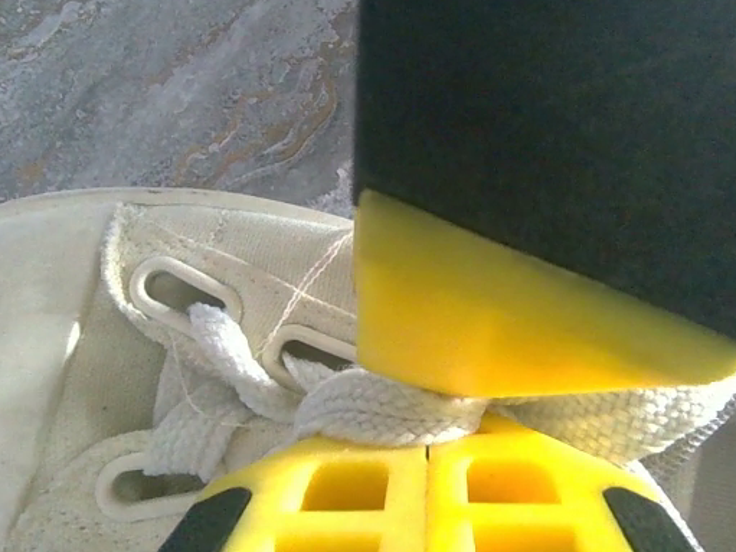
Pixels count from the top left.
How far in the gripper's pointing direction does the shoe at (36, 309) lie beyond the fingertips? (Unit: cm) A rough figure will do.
Around 2 cm.
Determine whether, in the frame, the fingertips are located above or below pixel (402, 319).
Below.
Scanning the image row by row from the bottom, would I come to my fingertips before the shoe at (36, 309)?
Yes.
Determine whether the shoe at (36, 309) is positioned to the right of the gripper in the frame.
No.
